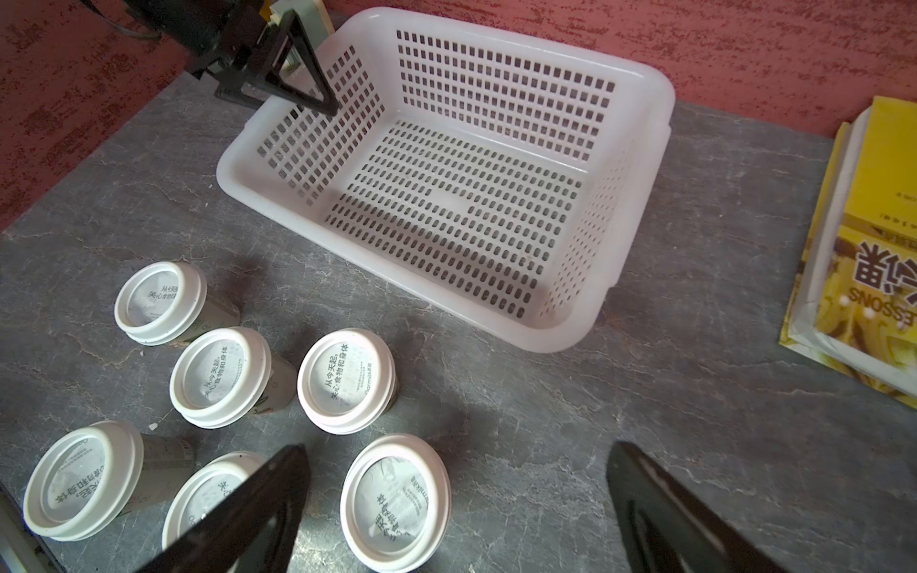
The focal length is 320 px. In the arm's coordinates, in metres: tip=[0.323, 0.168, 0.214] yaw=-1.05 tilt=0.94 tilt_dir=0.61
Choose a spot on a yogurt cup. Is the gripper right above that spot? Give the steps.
Yogurt cup: pixel (110, 470)
Where the gripper would land: (482, 459)
Error right in the picture ≈ -0.259 m
Error up in the picture ≈ -0.009 m
Picture right, in the arm's axes = (cos(yaw), sin(yaw)) = (cos(-1.05), sin(-1.05)) = (0.498, -0.867)
Picture up, in the arm's axes = (-sin(yaw), cos(yaw)) = (0.867, 0.498)
Move = error right · picture right + error up · picture up = -0.259 · (0.498, -0.867) + (-0.009) · (0.867, 0.498) = (-0.137, 0.220) m
Goal = tip + move = (0.323, 0.168) + (-0.137, 0.220) = (0.186, 0.388) m
Length of the move = √((-0.137)² + 0.220²) = 0.259 m
Lined up (within 0.02 m)? 0.259 ≥ 0.02, so no
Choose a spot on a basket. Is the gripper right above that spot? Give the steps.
Basket: pixel (473, 180)
Where the gripper would land: (482, 459)
Error right in the picture ≈ -0.001 m
Error up in the picture ≈ 0.273 m
Picture right, in the arm's axes = (cos(yaw), sin(yaw)) = (cos(-1.05), sin(-1.05)) = (0.498, -0.867)
Picture up, in the arm's axes = (-sin(yaw), cos(yaw)) = (0.867, 0.498)
Move = error right · picture right + error up · picture up = -0.001 · (0.498, -0.867) + 0.273 · (0.867, 0.498) = (0.236, 0.137) m
Goal = tip + move = (0.323, 0.168) + (0.236, 0.137) = (0.559, 0.305) m
Length of the move = √(0.236² + 0.137²) = 0.273 m
Lined up (within 0.02 m)? 0.273 ≥ 0.02, so no
